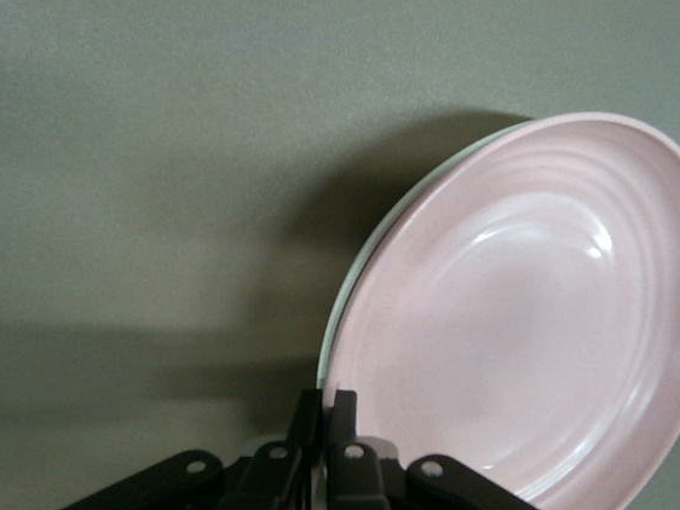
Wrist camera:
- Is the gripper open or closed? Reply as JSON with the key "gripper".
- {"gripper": "closed"}
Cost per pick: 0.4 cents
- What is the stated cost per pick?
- The stated cost per pick is 0.4 cents.
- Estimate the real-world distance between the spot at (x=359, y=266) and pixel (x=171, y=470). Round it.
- About 0.08 m
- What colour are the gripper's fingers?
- Black
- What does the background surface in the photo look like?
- A plain, greyish-green surface
